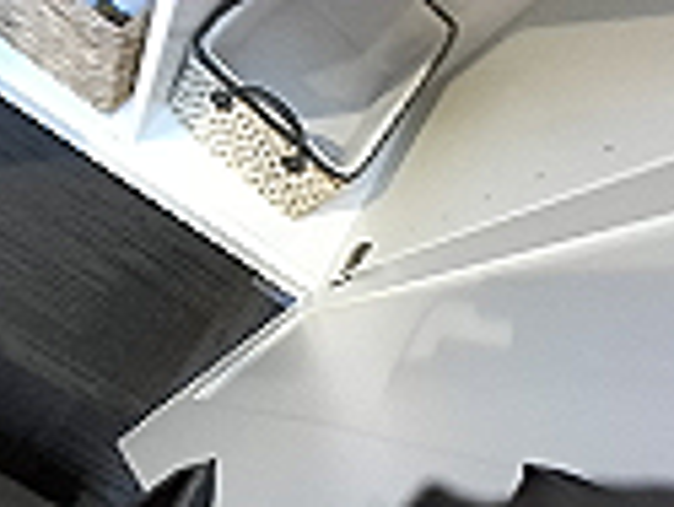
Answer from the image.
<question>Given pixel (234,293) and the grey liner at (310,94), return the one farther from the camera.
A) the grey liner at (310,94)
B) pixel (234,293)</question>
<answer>B</answer>
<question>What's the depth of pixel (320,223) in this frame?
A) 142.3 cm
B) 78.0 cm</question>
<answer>B</answer>
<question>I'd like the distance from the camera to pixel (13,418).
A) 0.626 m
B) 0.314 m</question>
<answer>A</answer>
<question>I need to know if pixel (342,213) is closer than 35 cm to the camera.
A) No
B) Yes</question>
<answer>A</answer>
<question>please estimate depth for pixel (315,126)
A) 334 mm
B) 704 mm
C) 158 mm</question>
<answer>B</answer>
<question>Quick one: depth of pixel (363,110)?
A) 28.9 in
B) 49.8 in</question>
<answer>A</answer>
